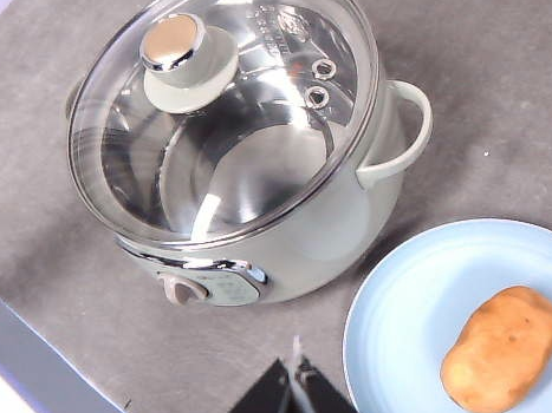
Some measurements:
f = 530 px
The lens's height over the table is 41.7 cm.
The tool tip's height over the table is 29.0 cm.
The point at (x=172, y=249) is 13.0 cm above the table.
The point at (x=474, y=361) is 5.6 cm above the table.
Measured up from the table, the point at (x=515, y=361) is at 5.6 cm.
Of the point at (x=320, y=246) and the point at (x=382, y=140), the point at (x=320, y=246) is lower.
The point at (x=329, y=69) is 8.5 cm above the table.
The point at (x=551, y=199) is 0.0 cm above the table.
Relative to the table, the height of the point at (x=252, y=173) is 2.1 cm.
